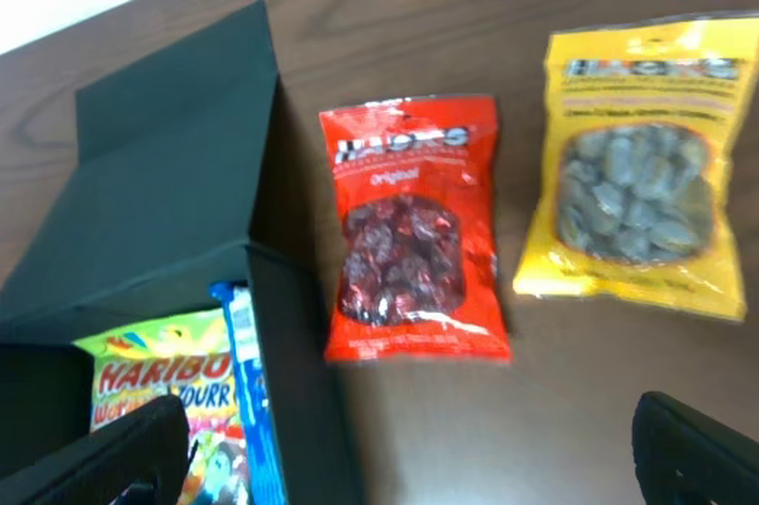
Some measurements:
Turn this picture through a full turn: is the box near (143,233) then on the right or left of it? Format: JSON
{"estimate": "left"}
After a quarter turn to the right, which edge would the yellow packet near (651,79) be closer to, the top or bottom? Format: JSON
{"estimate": "bottom"}
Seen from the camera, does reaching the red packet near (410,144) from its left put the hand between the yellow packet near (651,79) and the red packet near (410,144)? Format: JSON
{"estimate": "no"}
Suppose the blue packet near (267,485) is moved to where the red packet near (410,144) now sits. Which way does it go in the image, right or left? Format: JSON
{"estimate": "right"}
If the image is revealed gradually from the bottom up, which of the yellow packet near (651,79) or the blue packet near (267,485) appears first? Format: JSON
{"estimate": "the blue packet"}
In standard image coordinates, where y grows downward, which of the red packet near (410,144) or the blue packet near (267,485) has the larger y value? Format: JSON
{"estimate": "the blue packet"}
